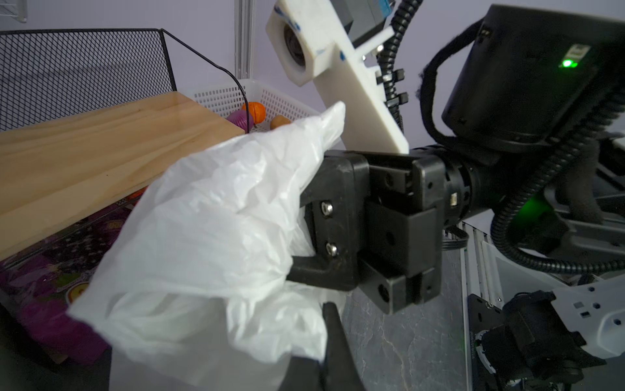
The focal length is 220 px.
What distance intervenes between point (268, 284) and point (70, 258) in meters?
0.316

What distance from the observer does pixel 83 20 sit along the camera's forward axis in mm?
340

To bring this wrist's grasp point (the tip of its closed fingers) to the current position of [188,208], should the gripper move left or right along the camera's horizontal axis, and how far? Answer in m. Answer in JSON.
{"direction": "left", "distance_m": 0.040}

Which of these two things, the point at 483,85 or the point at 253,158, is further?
the point at 483,85

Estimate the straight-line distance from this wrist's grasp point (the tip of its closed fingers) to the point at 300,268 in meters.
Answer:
0.024

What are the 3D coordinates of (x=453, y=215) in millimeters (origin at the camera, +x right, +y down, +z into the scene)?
(84, 13, 134)

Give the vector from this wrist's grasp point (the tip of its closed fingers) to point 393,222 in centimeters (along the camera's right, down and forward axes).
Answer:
(3.5, -3.9, 0.3)

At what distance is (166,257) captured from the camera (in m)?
0.068

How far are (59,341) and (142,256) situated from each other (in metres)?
0.253

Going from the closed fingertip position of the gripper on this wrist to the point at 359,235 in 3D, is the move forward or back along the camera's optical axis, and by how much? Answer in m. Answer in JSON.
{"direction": "forward", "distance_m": 0.018}

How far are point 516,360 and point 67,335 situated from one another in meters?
0.544

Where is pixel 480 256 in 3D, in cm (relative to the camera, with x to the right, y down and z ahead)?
(40.3, 14.6, 53.8)

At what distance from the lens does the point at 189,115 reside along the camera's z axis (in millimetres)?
334

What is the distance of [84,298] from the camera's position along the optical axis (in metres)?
0.068

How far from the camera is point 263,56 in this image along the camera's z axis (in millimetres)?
626

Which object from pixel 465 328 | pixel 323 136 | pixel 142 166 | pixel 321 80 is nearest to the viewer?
pixel 323 136

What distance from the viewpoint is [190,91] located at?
52.5 cm

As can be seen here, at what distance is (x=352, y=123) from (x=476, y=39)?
0.083 meters

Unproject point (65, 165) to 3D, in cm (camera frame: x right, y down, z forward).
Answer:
(-25.3, -2.6, 22.1)

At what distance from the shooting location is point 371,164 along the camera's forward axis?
4.57 inches

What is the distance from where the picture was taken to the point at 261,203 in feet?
0.249

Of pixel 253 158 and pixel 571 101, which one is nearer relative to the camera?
pixel 253 158

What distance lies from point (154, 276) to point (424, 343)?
0.423 m

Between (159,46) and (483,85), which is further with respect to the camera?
(159,46)

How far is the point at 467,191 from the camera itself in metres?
0.133

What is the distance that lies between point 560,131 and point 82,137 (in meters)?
0.422

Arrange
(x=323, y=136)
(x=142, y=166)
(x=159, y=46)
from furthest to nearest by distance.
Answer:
1. (x=159, y=46)
2. (x=142, y=166)
3. (x=323, y=136)
